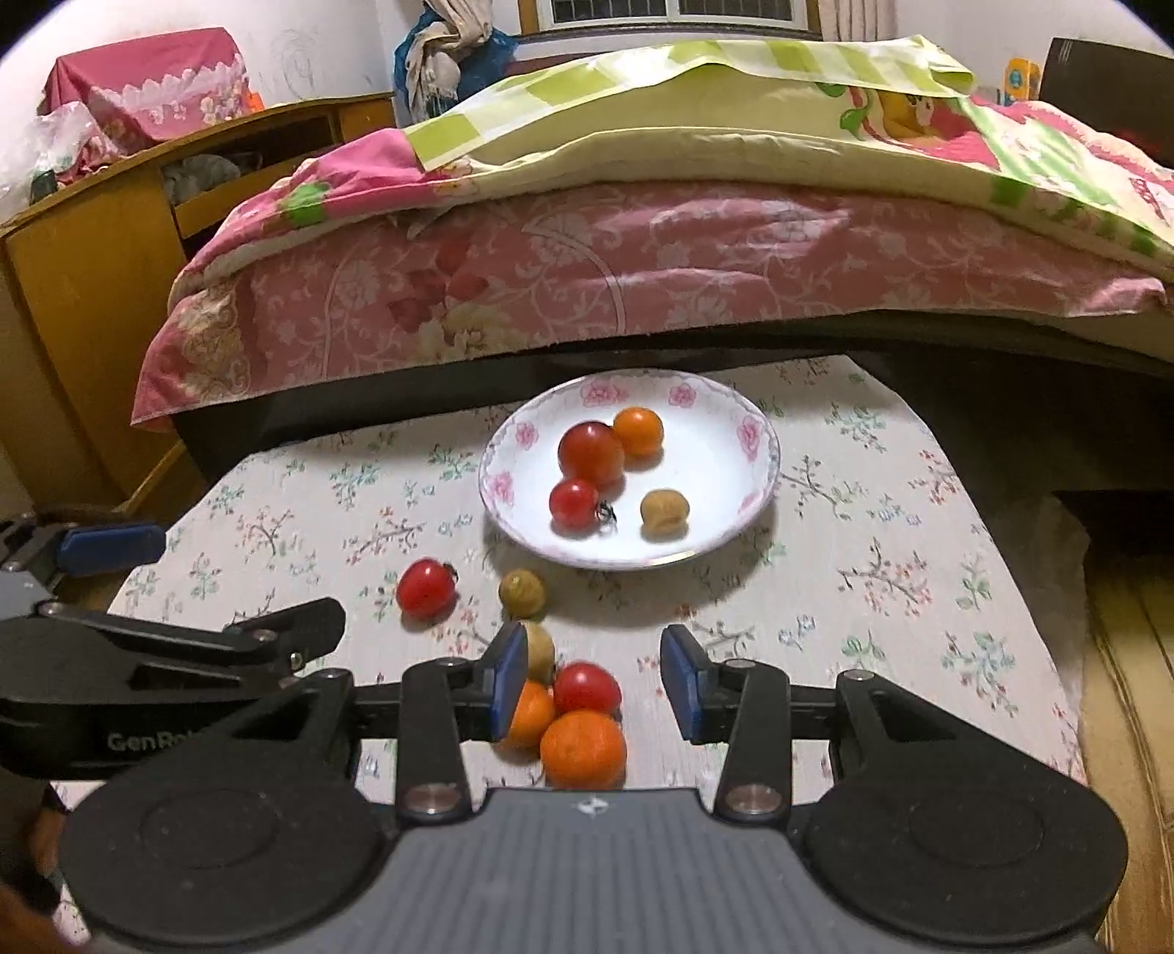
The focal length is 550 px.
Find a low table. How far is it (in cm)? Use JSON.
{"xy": [918, 588], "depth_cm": 26.5}
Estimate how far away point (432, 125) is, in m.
0.339
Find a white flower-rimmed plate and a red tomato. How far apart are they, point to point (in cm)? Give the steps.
White flower-rimmed plate: at (500, 470), depth ~ 34.8 cm
Red tomato: at (426, 588), depth ~ 29.4 cm
Gap across the image ~ 7.6 cm
Depth gap = 34.8 - 29.4 = 5.4 cm
Distance = sqrt(gap across the image**2 + depth gap**2) = sqrt(7.6**2 + 5.4**2) = 9.3 cm
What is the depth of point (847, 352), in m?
0.368
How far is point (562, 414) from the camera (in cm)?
39.0
